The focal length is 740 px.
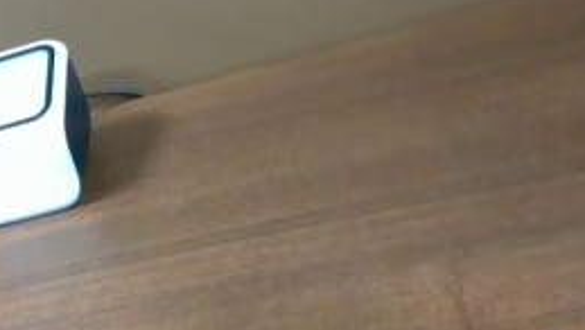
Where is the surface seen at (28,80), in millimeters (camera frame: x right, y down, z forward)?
(-195, -62, 517)

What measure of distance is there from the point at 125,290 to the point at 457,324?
0.181 m

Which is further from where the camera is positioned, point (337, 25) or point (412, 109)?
point (337, 25)

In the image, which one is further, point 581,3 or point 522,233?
point 581,3

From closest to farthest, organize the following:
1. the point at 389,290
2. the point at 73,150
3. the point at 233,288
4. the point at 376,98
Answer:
the point at 389,290 < the point at 233,288 < the point at 73,150 < the point at 376,98

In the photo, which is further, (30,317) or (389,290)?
(30,317)

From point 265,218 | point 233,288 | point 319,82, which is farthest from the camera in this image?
point 319,82

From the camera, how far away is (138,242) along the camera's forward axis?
1.482 feet

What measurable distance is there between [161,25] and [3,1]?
134 millimetres

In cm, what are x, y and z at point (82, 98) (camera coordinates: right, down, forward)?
(-16.2, -5.1, 54.9)

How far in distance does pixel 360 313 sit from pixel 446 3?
0.342m

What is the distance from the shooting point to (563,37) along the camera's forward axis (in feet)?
1.757

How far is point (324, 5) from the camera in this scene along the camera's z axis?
610 mm

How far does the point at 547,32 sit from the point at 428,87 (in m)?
0.098

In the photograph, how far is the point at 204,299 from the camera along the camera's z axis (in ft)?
1.294

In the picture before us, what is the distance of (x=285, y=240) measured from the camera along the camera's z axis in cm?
42.1

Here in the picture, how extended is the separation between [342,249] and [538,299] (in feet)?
0.325

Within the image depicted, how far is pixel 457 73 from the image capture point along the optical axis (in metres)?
0.529

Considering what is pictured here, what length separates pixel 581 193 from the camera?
39.8 cm

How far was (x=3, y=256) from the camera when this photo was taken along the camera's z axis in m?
0.475

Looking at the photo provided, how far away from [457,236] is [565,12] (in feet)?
0.842

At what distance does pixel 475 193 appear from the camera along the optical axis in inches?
16.47

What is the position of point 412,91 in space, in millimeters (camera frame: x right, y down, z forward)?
(80, -51, 524)
